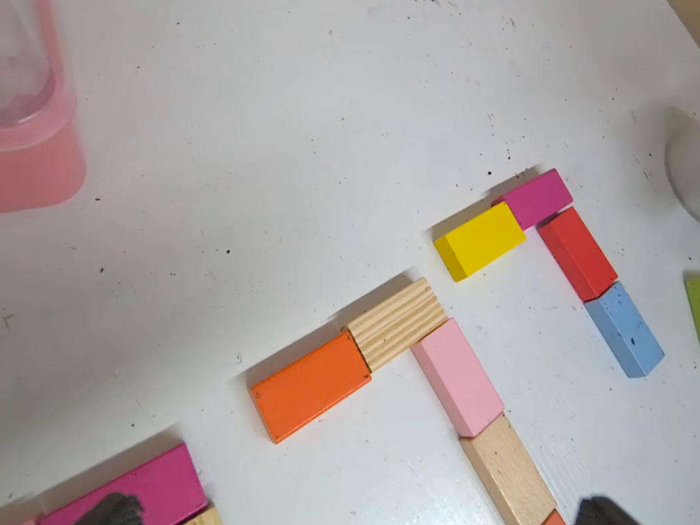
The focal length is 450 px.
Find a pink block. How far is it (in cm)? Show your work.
Position in the image: (450, 363)
Edges: (436, 392), (482, 366)
Apparent size = √((482 − 436)² + (392 − 366)²) = 53 px
Physical size ≈ 3.1 cm
Distance from the camera = focal length × physical size ÷ apparent size = 450 × 3.1 ÷ 53 = 26.3 cm
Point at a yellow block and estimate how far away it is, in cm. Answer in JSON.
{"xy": [477, 243], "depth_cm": 29.7}
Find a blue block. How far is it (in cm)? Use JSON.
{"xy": [615, 316], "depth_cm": 32.4}
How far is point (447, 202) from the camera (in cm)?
31.8
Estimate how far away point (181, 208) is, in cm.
25.3
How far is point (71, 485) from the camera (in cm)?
20.1
